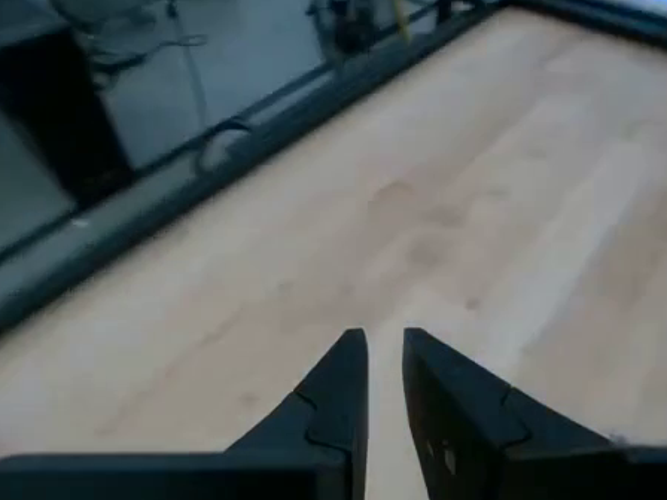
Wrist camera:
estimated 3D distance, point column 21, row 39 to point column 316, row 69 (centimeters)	126
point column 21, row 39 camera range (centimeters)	134
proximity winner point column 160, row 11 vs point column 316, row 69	point column 316, row 69
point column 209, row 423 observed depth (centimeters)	31
